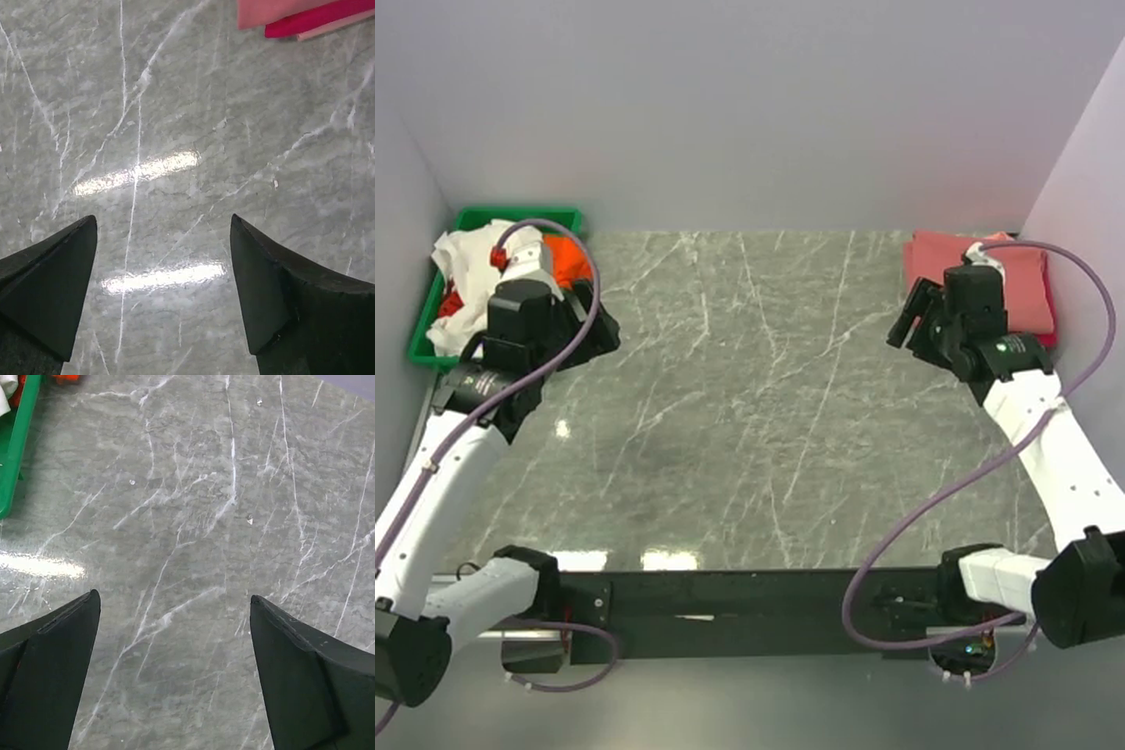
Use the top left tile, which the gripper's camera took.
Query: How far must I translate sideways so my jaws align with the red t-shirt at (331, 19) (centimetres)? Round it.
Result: 14 cm to the right
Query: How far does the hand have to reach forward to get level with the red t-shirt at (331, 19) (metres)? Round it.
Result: 0.20 m
